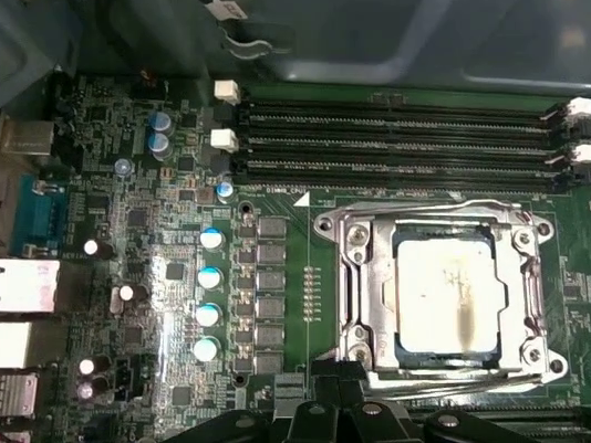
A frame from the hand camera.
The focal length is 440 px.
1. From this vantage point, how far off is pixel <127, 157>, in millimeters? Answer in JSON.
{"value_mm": 183}
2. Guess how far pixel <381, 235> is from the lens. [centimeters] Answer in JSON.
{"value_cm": 17.5}
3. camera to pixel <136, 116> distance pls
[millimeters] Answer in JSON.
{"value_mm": 187}
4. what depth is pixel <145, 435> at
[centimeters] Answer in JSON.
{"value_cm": 16.4}
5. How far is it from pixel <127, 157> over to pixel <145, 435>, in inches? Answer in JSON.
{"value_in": 4.3}
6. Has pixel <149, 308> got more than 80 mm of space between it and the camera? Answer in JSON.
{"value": true}
